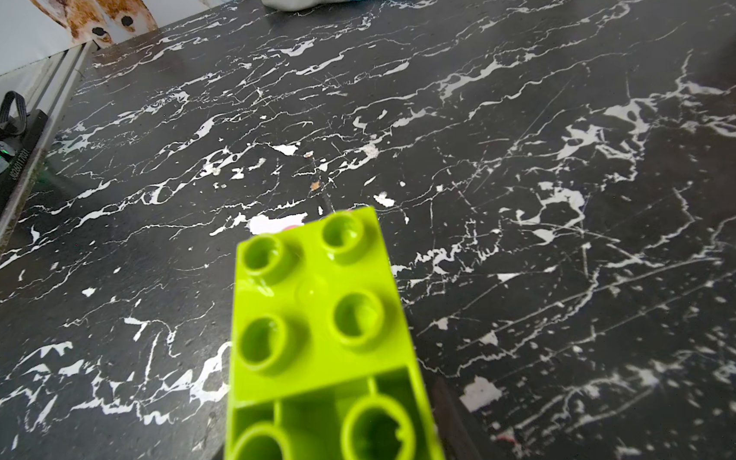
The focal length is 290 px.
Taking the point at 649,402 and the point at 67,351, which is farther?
the point at 67,351

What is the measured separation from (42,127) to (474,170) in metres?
0.456

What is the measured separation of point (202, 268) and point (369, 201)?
113 millimetres

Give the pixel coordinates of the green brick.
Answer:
(319,325)

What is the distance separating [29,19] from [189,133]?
17.19 inches

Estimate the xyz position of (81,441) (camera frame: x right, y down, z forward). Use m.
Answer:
(-0.140, 0.097, 0.135)

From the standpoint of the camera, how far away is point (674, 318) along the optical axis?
5.13 inches

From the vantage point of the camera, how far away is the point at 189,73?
1.098 ft

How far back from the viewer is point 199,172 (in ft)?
0.766

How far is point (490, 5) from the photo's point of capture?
1.019 feet

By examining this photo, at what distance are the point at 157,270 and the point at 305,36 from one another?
0.288 meters

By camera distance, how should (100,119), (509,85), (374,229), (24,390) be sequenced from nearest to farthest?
(374,229)
(24,390)
(509,85)
(100,119)

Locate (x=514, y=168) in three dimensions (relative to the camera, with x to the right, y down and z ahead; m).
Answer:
(0.093, -0.036, 0.189)

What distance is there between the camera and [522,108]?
0.218 metres

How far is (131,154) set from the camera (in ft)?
0.862

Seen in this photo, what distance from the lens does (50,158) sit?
28.1 cm

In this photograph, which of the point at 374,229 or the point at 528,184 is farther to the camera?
the point at 528,184

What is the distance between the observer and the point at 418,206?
183mm
